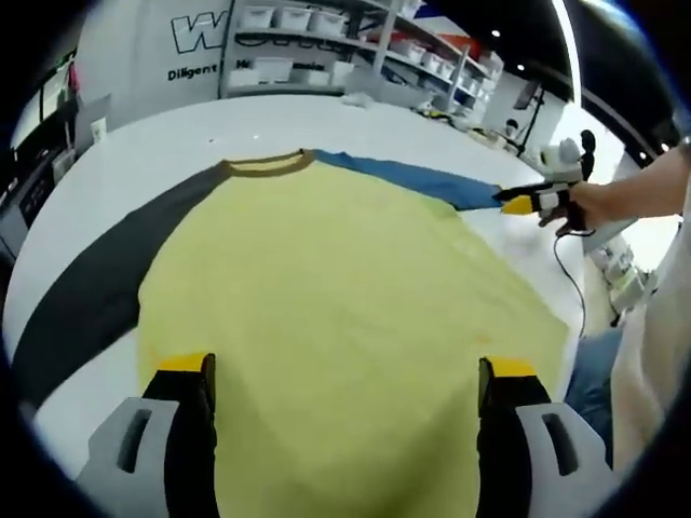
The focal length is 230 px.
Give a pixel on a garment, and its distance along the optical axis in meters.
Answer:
[324,290], 0.163 meters

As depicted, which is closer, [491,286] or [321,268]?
[321,268]

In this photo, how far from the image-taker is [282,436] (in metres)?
0.091

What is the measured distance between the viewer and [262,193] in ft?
0.742

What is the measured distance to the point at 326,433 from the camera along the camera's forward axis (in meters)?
0.098

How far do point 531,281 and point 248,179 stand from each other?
380mm

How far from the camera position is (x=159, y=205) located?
182 mm

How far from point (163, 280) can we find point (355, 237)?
16.9cm

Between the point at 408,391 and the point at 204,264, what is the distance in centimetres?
17.0

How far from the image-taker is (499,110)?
3.307m

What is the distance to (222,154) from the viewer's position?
28.4 centimetres

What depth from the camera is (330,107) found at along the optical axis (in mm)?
672

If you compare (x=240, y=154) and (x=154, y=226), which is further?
(x=240, y=154)

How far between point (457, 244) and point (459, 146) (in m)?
0.654

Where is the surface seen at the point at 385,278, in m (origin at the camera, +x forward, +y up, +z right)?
(0.183, -0.016, 0.029)

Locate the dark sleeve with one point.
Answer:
(97, 286)

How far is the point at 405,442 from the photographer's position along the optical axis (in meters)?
0.099

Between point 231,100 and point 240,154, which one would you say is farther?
point 231,100

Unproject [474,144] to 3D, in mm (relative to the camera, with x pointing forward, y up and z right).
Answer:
(880, 548, 594)
